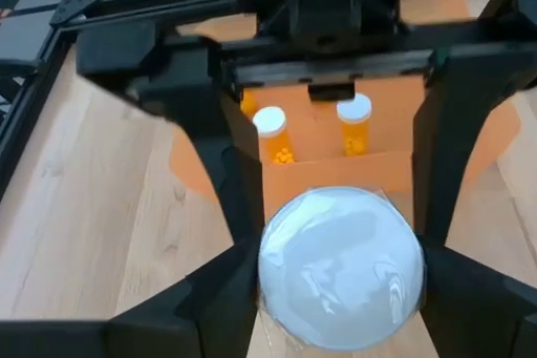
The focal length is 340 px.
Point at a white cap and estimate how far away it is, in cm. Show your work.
Location: (352, 109)
Edges: (338, 117), (370, 101)
Apparent size = √((370 − 338)² + (117 − 101)²) = 36 px
Actual size ≈ 2.7 cm
Depth = focal length × actual size / apparent size = 340 × 2.7 / 36 = 25.5 cm
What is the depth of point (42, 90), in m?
0.413
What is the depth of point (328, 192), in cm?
9.8
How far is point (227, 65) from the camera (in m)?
0.127
